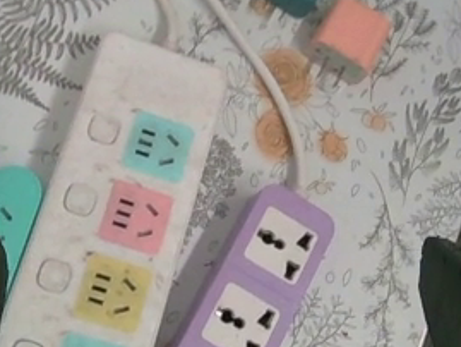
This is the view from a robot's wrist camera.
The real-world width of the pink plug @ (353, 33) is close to 4.4 centimeters.
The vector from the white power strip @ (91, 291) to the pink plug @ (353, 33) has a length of 23.0 centimeters.
